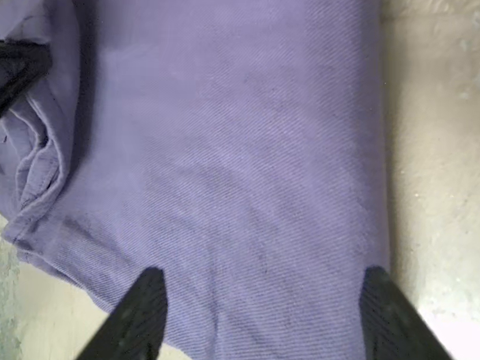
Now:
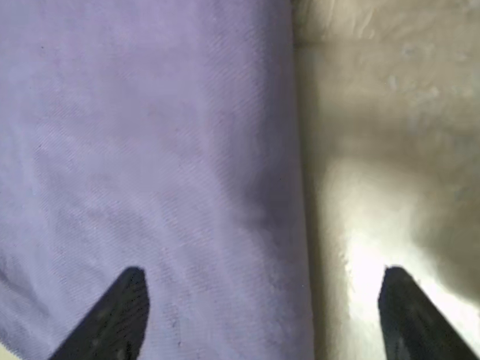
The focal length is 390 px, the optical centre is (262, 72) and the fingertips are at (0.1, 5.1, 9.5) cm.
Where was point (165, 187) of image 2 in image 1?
[257, 139]
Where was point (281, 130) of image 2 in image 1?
[371, 81]
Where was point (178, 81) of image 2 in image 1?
[277, 47]
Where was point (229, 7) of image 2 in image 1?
out of view
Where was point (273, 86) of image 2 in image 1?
[366, 45]
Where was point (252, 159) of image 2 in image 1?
[347, 101]
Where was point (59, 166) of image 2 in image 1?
[151, 133]
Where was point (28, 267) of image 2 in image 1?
[113, 226]
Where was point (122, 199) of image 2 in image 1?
[213, 156]
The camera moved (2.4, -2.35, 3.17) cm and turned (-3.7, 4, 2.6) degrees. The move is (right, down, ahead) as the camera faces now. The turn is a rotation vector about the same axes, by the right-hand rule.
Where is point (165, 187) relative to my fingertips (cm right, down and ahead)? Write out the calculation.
Match in image 1: (257, 139)
Lens distortion: small
With the camera's turn undone = (257, 139) rotated by (3.7, -4, -2.6) degrees = (232, 114)
Disparity in y = 114 - 187 = -73 px
Pixels from centre = 114 - 72 = 42 px
Depth = (focal length · move down - pixels from centre · move ahead) / disparity = (390 · (-2.35) - 42 · 3.17) / (-73) = (-916.5 - 133.14) / (-73) = -1049.64 / (-73) = 14.4 cm
Right of the camera ≈ -3.6 cm
Down from the camera ≈ 3.9 cm
Offset = (right, down, depth) - fingertips = (-3.6, 3.9, 14.4) - (0.1, 5.1, 9.5) = (-3.7, -1.2, 4.9) cm
Between the fingers? no
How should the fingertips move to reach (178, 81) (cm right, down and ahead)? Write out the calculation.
Match in image 1: (277, 47)
Lens distortion: small
With the camera's turn undone = (277, 47) rotated by (3.7, -4, -2.6) degrees = (248, 22)
Disparity in x = 248 - 178 = 70 px
Pixels from centre = 248 - 262 = -14 px
Depth = (focal length · move right - pixels from centre · move ahead) / disparity = (390 · 2.4 - (-14) · 3.17) / 70 = (936 - (-44.38)) / 70 = 980.38 / 70 = 14.0 cm
Right of the camera = (x - centre x) · depth / focal length = (178 - 262) · 14.0 / 390 = -3.0 cm
Down from the camera = (y - centre y) · depth / focal length = (81 - 72) · 14.0 / 390 = 0.3 cm
Offset = (right, down, depth) - fingertips = (-3.0, 0.3, 14.0) - (0.1, 5.1, 9.5) = (-3.1, -4.8, 4.5) cm
Between the fingers? no
